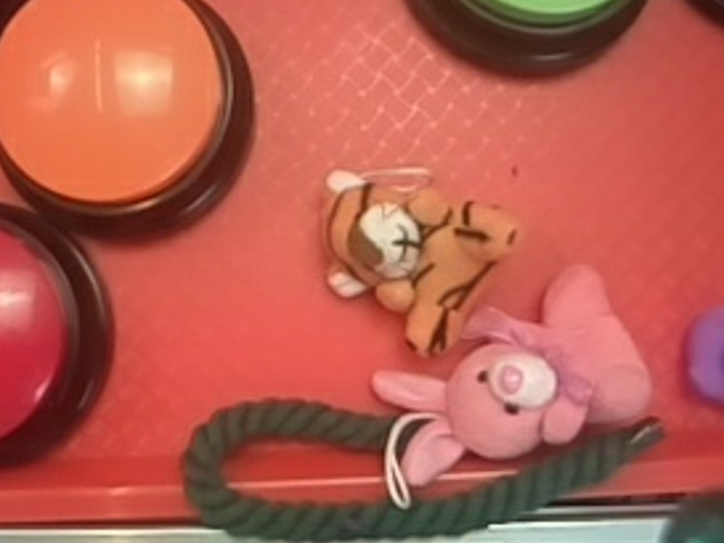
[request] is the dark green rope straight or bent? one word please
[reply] bent
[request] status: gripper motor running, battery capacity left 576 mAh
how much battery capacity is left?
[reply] there's 576 mAh of battery capacity left.
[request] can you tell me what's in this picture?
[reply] two small plush toys, an orange striped tiger and a pink animal, lie on a red surface with a dark green rope and some big round colorful buttons around them.
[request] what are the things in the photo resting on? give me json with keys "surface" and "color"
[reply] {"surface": "textured tray", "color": "red"}
[request] Please report the distance between the lens and the orange button at 112,88.
[reply] about 258 millimetres
